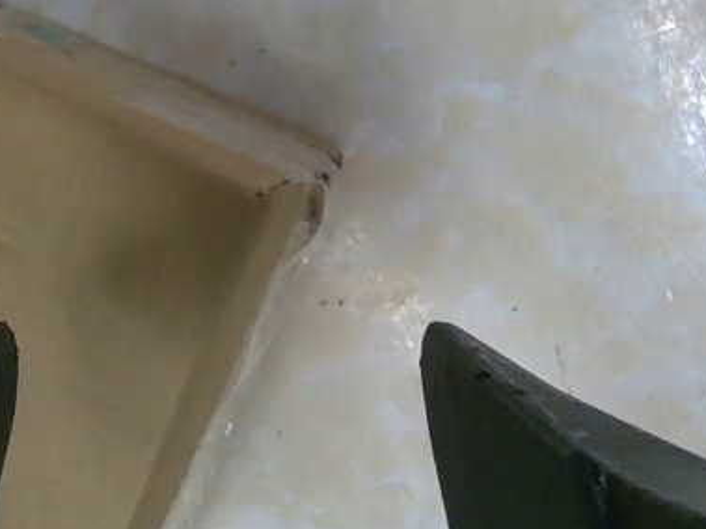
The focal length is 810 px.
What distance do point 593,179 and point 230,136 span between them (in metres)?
0.110

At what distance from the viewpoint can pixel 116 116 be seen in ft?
0.518

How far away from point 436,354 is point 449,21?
0.130 meters

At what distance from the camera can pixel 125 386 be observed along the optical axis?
6.56 inches

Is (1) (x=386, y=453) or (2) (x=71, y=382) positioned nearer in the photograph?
(2) (x=71, y=382)

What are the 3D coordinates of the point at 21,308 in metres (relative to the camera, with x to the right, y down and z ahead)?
(-0.071, 0.010, 0.166)

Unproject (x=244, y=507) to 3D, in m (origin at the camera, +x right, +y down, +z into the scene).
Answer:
(-0.038, 0.084, 0.280)

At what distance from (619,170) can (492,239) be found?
39 mm

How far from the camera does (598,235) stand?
242 mm

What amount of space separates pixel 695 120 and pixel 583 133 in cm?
2.8

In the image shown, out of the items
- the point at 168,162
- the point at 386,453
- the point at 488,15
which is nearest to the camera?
the point at 168,162

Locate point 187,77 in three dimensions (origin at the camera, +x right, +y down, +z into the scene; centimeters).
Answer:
(-5.2, -5.9, 24.7)

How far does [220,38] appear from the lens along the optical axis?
0.243 metres

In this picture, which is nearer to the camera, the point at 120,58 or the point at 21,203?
the point at 21,203

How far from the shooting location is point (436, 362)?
135mm

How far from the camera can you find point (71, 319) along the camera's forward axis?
0.541 feet

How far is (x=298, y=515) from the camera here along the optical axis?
0.910ft

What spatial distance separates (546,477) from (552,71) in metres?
0.163

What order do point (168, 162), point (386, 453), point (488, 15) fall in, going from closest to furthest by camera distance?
point (168, 162), point (488, 15), point (386, 453)

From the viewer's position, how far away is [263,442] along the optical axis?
27.3cm

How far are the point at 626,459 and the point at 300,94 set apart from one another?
0.587 ft

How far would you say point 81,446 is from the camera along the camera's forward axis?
172 millimetres

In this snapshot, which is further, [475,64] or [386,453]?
[386,453]
